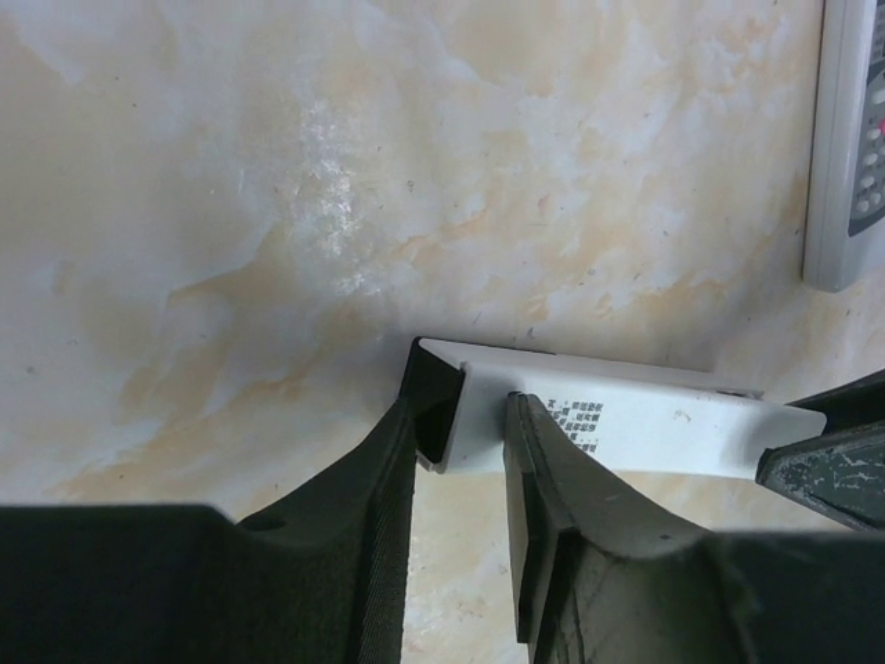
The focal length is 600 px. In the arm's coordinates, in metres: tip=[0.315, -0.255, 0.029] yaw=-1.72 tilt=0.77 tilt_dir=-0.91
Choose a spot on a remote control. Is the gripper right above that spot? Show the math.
Remote control: pixel (874, 42)
Spot straight below the gripper: (467, 409)
Gap right in the image ≈ 0.169 m
Gap up in the image ≈ 0.095 m
Image right, in the arm's axes = (cos(yaw), sin(yaw)) = (cos(-1.72), sin(-1.72)) = (-0.149, -0.989)
Image up, in the arm's axes = (-sin(yaw), cos(yaw)) = (0.989, -0.149)
Move = gap right × image right + gap up × image up = 0.169 × (-0.149, -0.989) + 0.095 × (0.989, -0.149) = (0.069, -0.181) m
Target = tip + move = (0.315, -0.255) + (0.069, -0.181) = (0.384, -0.436) m
Length of the move = √(0.069² + (-0.181)²) = 0.194 m
Lined up (within 0.02 m)? 0.194 ≥ 0.02, so no
